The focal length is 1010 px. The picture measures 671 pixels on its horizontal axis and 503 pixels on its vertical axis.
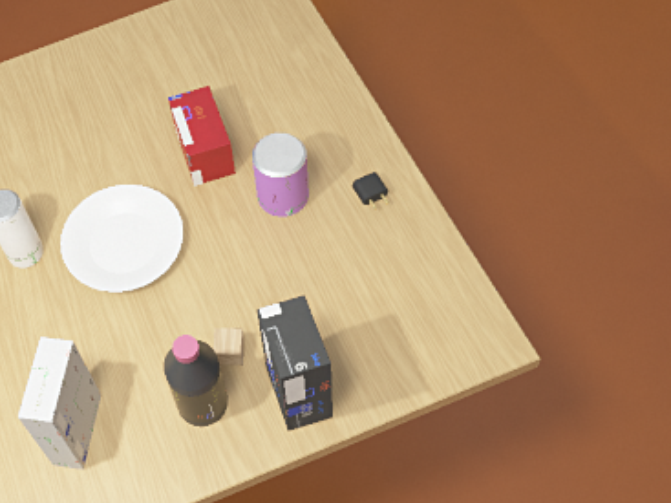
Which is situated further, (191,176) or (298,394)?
(191,176)

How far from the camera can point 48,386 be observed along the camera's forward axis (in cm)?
113.4

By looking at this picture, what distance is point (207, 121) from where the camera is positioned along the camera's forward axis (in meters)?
1.435

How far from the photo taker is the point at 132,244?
55.88 inches

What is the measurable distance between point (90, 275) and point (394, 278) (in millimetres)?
418

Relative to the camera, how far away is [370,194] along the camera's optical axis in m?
1.436

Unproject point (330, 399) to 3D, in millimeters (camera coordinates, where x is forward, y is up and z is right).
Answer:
(1243, -178, -8)

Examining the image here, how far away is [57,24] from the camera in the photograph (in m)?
2.785

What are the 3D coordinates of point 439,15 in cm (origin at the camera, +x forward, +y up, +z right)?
(277.2, 64.0, 28.1)

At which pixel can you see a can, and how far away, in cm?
(280, 174), 135.2 cm

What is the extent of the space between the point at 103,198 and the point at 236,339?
312 millimetres

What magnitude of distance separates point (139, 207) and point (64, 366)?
0.359 m

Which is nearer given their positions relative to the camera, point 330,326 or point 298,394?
point 298,394

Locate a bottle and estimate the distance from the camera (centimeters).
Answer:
(196, 381), 118.3 centimeters

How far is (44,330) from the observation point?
1356 mm

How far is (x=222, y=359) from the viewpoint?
4.317 feet

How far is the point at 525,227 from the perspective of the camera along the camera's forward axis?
2.438m

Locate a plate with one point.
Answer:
[121, 238]

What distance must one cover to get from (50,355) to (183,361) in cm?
15.7
